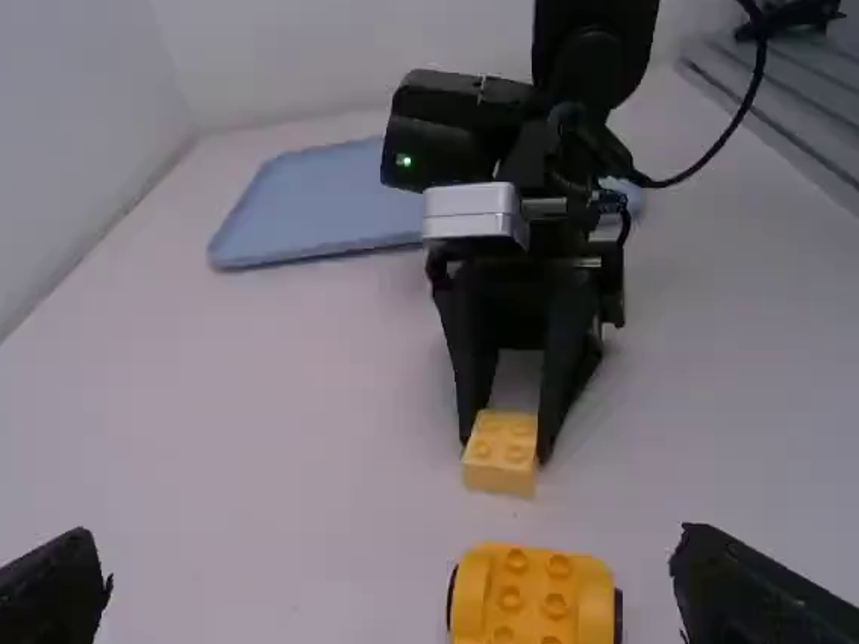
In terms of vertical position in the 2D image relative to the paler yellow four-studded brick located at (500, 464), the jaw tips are further down.
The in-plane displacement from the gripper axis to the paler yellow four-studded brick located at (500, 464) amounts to 0.052 m to the right and 0.098 m down.
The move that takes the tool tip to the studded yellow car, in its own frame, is 0.052 m to the right, 0.107 m down and 0.078 m forward.
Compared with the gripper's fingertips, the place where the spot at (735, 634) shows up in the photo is lower.
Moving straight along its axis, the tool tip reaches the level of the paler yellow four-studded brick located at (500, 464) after 0.152 m.
